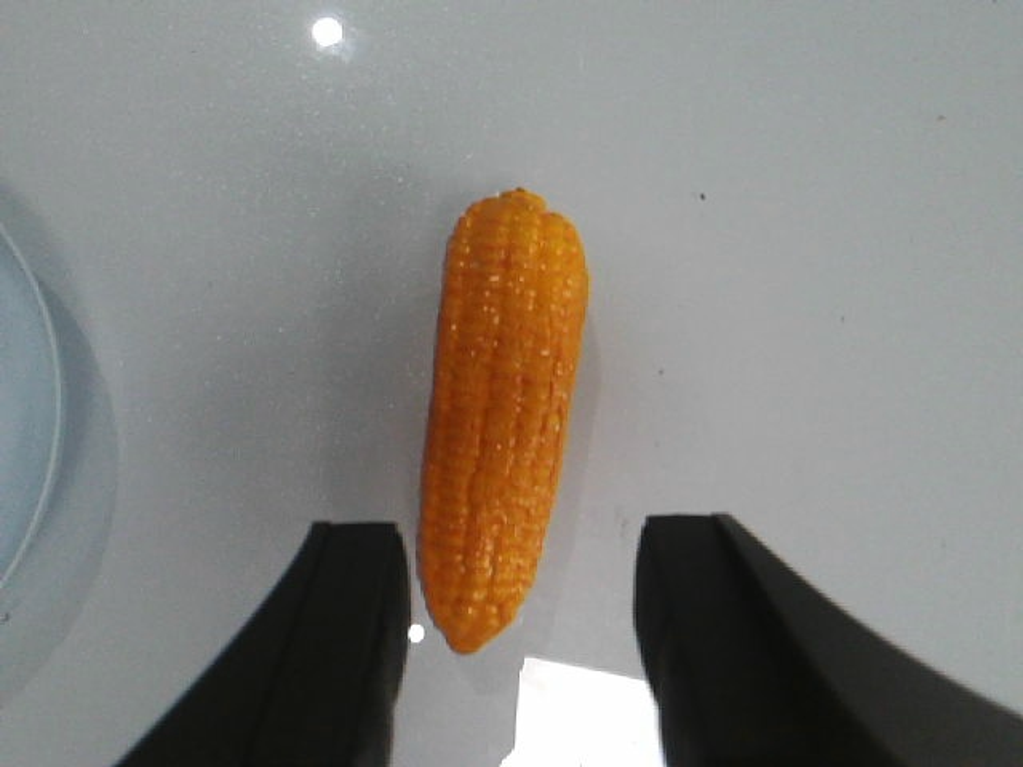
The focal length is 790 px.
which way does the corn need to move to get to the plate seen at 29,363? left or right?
Left
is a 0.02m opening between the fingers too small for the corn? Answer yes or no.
Yes
